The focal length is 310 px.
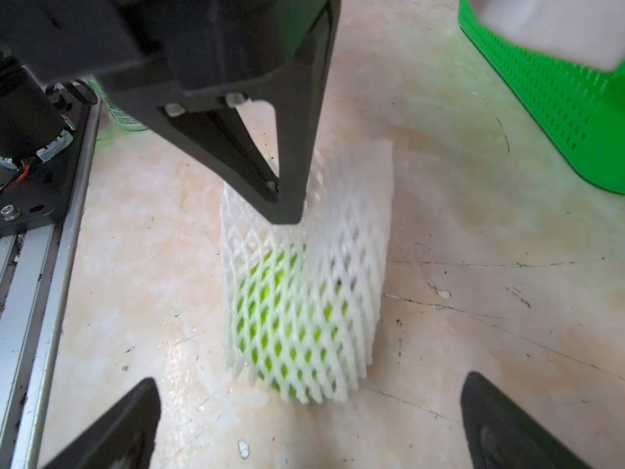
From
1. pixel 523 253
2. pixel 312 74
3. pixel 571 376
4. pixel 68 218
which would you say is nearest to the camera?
pixel 312 74

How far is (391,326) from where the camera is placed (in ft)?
0.629

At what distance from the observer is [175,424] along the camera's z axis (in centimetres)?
16.8

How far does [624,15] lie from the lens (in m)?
0.061

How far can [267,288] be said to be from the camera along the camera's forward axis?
0.494ft

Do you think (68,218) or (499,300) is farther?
(68,218)

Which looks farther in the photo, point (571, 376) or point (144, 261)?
point (144, 261)

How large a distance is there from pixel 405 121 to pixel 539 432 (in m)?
0.270

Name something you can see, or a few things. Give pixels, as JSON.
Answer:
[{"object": "white foam net", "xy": [342, 258]}]

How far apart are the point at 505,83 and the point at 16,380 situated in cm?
47.0

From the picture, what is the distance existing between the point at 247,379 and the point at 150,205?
163 mm

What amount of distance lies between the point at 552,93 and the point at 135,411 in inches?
12.96

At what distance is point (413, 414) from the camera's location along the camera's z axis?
166mm

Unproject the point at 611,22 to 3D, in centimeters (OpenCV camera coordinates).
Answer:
(6.0, -4.0, 6.2)

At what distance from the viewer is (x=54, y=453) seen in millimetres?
164

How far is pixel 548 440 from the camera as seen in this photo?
7.3 centimetres

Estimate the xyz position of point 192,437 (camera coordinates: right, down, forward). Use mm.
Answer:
(-64, 100, 164)

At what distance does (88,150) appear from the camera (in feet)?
0.987
